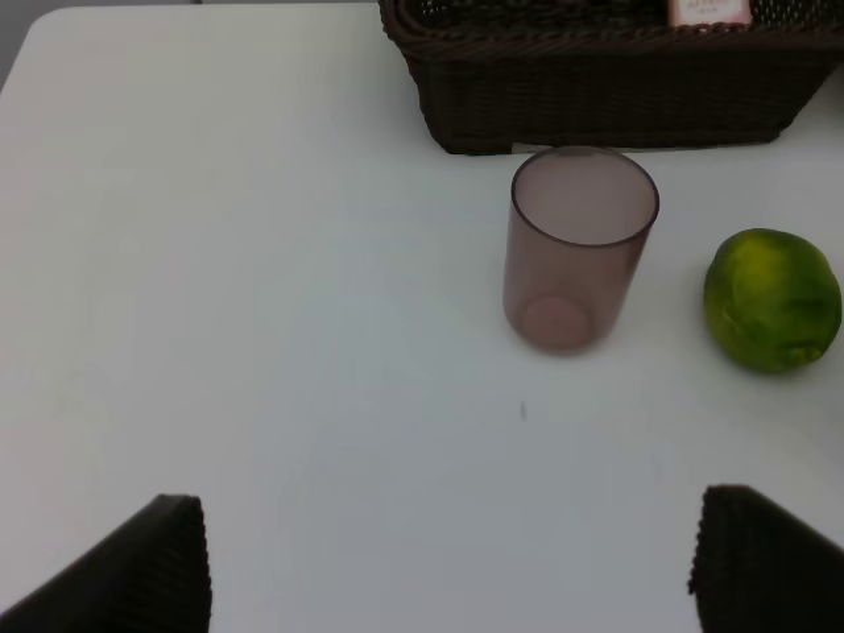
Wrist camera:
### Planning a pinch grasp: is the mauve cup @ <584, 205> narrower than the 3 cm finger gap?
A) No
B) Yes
A

